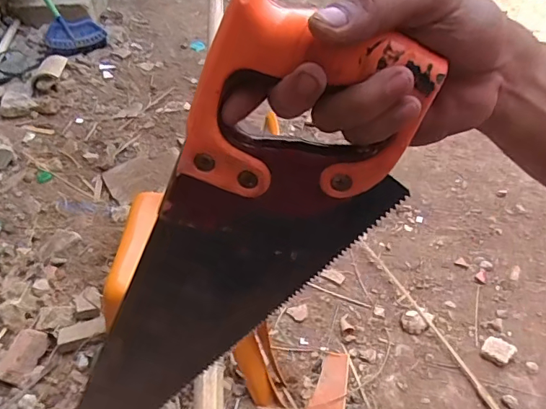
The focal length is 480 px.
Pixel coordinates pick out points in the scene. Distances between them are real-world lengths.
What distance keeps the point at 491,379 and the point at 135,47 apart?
1523 millimetres

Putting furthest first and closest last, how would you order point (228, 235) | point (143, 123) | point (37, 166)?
point (143, 123), point (37, 166), point (228, 235)

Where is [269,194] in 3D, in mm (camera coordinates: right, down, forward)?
(-2, -6, 283)

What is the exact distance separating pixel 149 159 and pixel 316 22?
3.737 ft

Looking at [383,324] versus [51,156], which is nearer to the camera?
[383,324]

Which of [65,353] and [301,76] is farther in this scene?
[65,353]

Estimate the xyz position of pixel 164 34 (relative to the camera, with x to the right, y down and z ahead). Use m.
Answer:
(-0.394, -0.620, 1.802)

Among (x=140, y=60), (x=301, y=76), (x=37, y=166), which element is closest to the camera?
(x=301, y=76)

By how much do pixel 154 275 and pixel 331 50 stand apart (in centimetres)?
20.2

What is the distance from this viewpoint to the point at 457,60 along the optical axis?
232 mm

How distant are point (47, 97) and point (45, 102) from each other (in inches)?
1.11

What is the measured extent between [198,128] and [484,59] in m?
0.15

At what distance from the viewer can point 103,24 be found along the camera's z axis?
6.028 ft

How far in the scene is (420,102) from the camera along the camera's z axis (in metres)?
0.23

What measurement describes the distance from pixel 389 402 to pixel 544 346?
306 millimetres

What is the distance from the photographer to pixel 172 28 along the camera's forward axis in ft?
6.08

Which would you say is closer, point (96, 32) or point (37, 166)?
point (37, 166)

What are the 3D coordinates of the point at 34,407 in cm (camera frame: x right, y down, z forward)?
(-39.1, 33.4, 80.4)

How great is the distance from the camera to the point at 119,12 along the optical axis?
1.90 m

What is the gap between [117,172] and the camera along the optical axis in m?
1.26

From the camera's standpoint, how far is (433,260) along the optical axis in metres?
1.00

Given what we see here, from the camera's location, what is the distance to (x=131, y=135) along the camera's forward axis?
134.5cm

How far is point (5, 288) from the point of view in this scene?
3.263 ft
